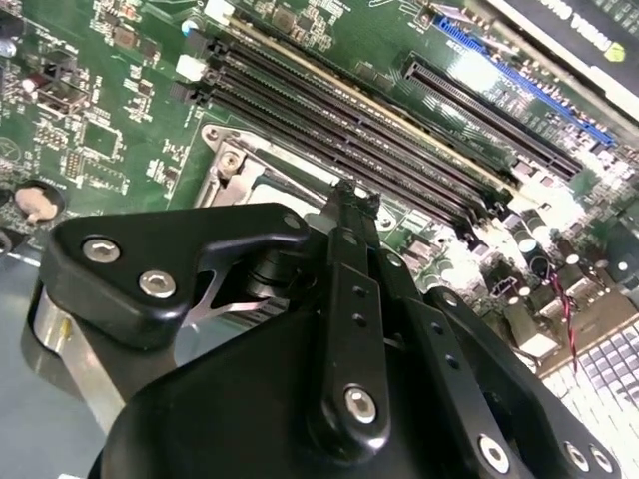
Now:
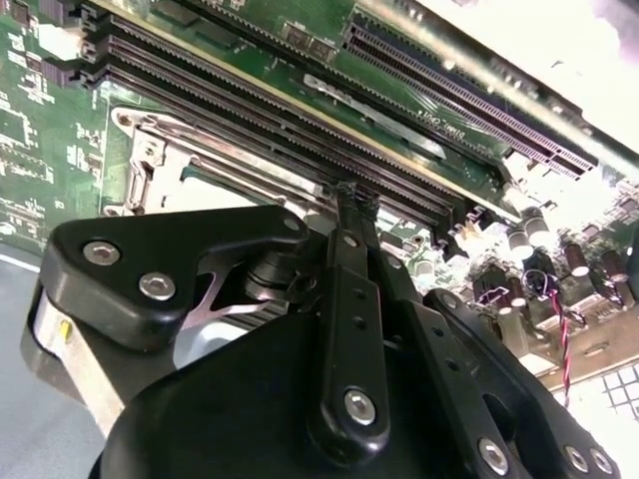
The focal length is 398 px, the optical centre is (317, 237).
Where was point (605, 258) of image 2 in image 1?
[588, 251]
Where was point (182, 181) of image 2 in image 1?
[252, 188]
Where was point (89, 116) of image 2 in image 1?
[179, 133]
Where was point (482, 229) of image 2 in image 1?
[501, 220]
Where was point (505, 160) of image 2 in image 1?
[513, 169]
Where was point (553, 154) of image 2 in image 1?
[551, 160]
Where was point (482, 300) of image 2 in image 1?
[495, 292]
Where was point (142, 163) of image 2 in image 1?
[218, 173]
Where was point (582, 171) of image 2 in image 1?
[572, 173]
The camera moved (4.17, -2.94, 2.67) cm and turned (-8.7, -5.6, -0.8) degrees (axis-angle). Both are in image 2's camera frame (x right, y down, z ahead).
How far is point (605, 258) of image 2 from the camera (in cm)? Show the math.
Match in image 1: (588, 251)
Lens distortion: small
Corrected for the turn = (588, 251) rotated by (8.7, 5.6, 0.8) degrees = (651, 193)
Disparity in y = 193 − 258 = -65 px
Pixels from centre = 193 − 237 = -44 px
Depth = (focal length × move down − pixels from centre × move ahead) / disparity = (398 × (-2.94) − (-44) × 2.67) / (-65) = (-1170.12 − (-117.48)) / (-65) = -1052.64 / (-65) = 16.2 cm
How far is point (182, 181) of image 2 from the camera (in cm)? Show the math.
Match in image 1: (252, 188)
Lens distortion: small
Corrected for the turn = (252, 188) rotated by (8.7, 5.6, 0.8) degrees = (291, 125)
Disparity in x = 291 − 182 = 109 px
Pixels from centre = 291 − 317 = -26 px
Depth = (focal length × move right − pixels from centre × move ahead) / disparity = (398 × 4.17 − (-26) × 2.67) / 109 = (1659.66 − (-69.42)) / 109 = 1729.08 / 109 = 15.9 cm
